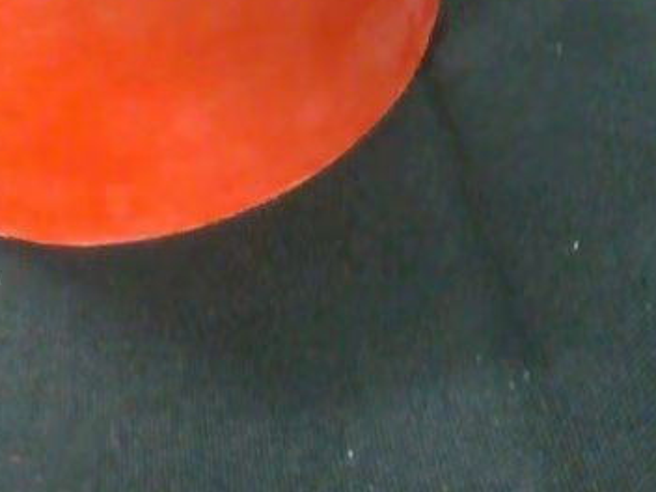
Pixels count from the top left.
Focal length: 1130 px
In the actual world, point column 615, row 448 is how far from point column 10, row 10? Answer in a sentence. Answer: Point column 615, row 448 and point column 10, row 10 are 8.4 cm apart.
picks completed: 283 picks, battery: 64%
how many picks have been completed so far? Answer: 283 picks have been completed.
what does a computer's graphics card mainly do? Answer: renders images for the display
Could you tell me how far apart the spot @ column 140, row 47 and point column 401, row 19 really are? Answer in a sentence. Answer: Measured in 3D, the distance from the spot @ column 140, row 47 to point column 401, row 19 is 4.3 cm.
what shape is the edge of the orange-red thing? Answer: smoothly curved, like a circle's edge
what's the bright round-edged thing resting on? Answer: It looks like it's resting on a dark, fabric-like surface.
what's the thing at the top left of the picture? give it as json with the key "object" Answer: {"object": "smooth orange-red object with a rounded edge"}
